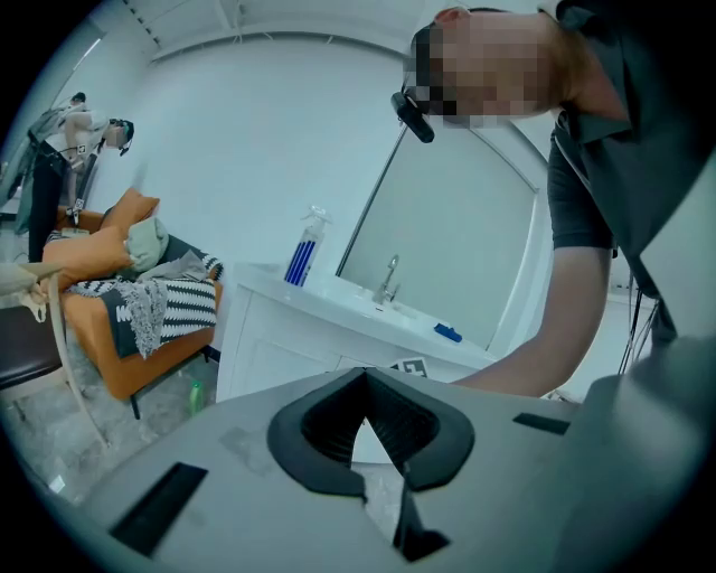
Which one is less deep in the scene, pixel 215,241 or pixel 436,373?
pixel 436,373
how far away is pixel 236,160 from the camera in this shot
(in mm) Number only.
739
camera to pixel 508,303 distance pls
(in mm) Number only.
1211
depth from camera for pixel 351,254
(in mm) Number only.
1045
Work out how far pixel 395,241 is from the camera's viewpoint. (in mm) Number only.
1060
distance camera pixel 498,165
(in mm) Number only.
1073
